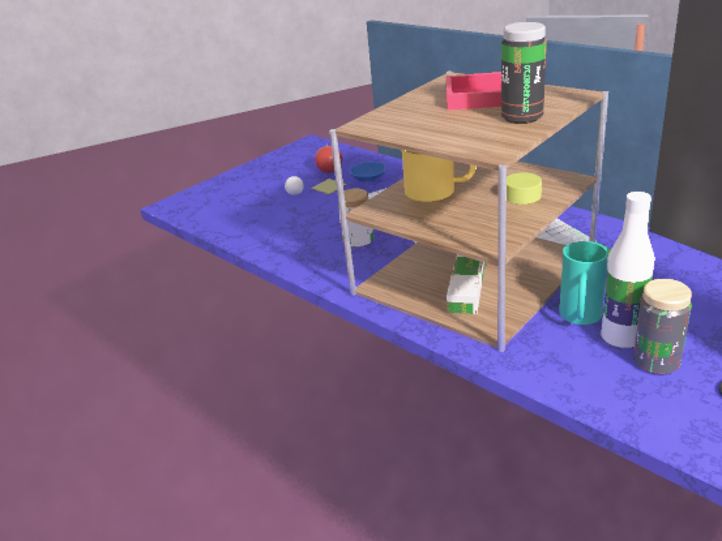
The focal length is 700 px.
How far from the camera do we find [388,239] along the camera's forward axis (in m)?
1.37

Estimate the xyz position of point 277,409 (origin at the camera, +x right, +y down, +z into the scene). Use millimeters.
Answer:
(-257, 427, 2147)

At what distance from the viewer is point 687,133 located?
0.90 meters

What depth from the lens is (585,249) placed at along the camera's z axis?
1.08 m

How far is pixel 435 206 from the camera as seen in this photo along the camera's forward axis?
112.7cm

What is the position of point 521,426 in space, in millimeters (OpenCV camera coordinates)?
(455, 445, 1986)

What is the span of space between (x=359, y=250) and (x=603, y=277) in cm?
47.2

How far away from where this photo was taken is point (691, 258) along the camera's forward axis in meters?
1.20

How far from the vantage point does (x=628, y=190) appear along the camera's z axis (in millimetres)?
1601

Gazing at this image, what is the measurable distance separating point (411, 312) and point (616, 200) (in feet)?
2.47

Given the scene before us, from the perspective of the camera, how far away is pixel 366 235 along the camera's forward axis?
1334 mm

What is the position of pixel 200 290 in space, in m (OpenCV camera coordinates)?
(-0.637, 0.078, 2.782)

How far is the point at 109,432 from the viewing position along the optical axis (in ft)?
7.01

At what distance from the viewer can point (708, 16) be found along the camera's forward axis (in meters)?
0.82

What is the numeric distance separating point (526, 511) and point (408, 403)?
502 mm
